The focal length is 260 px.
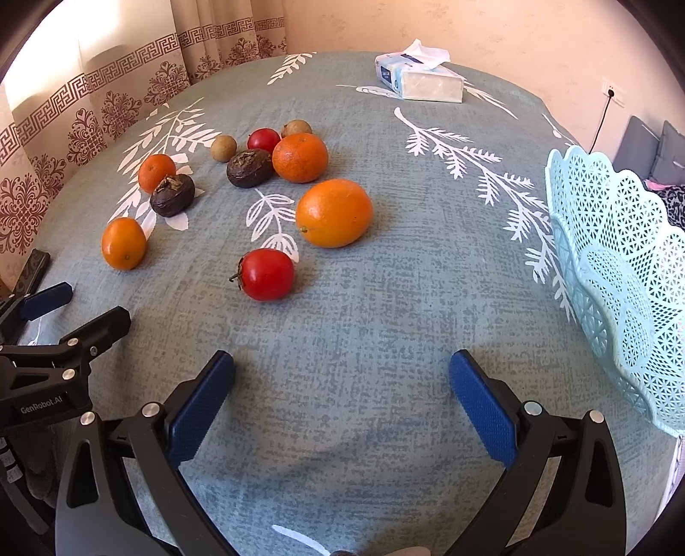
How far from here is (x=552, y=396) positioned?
0.089 metres

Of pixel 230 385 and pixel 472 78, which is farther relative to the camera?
pixel 472 78

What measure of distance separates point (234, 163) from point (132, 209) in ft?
0.392

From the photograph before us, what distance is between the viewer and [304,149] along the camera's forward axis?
0.161 metres

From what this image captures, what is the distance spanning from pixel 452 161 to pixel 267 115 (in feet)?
0.706

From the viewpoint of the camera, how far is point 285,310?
125 millimetres

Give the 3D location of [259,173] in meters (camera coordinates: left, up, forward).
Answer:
(0.058, 0.079, 0.175)

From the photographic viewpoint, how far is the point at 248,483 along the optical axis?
77mm

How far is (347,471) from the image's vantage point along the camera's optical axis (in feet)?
0.263

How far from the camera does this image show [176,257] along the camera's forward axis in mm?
150

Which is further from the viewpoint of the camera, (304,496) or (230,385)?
(230,385)

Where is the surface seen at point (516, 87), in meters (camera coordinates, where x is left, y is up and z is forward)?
(-0.354, 0.385, 0.325)

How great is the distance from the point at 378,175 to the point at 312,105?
16.9 cm

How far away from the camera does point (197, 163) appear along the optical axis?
21.4 centimetres

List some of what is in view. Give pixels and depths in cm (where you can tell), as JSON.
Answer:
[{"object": "tissue box", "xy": [420, 77], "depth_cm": 24.5}, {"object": "light blue lattice basket", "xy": [621, 274]}]

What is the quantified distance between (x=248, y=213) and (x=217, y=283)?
56 mm

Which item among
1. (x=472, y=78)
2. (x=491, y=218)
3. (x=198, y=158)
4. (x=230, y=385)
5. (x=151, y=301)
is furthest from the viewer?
(x=472, y=78)

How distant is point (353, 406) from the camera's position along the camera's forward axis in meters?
0.096
